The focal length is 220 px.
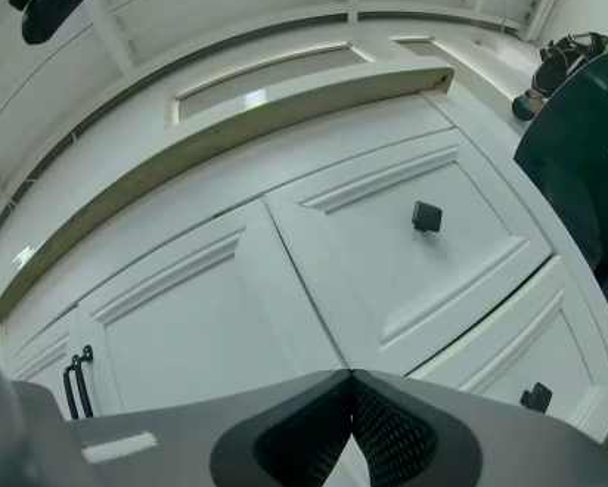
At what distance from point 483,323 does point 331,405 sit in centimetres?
17.5

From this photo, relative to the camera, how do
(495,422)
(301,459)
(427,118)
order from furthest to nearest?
1. (427,118)
2. (301,459)
3. (495,422)

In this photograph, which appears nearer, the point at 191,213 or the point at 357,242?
the point at 357,242

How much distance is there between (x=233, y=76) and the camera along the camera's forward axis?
1.63m

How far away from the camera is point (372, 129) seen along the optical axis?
0.885 feet

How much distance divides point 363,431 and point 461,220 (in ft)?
0.74

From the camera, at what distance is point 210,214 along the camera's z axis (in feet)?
0.81

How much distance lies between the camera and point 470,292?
171mm

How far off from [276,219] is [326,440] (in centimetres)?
19.0

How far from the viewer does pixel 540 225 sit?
181mm

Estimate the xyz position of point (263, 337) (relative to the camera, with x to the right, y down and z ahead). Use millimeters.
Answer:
(-38, 82, 190)

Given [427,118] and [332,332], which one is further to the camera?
[427,118]

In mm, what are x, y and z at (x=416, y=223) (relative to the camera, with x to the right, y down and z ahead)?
(107, -20, 196)

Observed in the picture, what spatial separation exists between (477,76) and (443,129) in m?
2.15

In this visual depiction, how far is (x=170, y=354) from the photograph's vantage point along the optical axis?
197mm

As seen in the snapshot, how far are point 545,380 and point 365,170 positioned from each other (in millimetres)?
304

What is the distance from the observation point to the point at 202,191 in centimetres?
26.2

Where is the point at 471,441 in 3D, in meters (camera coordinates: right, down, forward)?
(0.041, 0.053, 0.035)

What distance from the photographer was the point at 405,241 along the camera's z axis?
0.21 meters

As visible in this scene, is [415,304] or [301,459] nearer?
[301,459]

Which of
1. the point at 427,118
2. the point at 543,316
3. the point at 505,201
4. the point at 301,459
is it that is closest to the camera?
the point at 301,459

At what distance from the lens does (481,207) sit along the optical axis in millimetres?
208

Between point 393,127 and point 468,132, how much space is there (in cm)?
11.7
